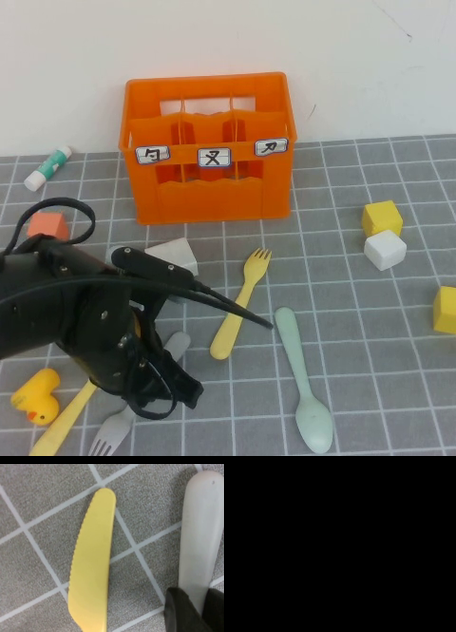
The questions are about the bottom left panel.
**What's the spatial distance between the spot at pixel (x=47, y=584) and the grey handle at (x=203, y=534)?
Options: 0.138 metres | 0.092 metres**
0.092 metres

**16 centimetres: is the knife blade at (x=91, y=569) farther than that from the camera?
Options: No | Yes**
No

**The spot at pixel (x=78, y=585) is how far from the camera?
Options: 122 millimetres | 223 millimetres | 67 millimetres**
122 millimetres

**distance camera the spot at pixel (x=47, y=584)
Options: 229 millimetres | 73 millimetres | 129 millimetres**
129 millimetres

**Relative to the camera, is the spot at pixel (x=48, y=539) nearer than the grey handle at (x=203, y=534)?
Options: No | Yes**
No

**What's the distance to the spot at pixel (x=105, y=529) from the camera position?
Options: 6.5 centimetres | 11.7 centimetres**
11.7 centimetres

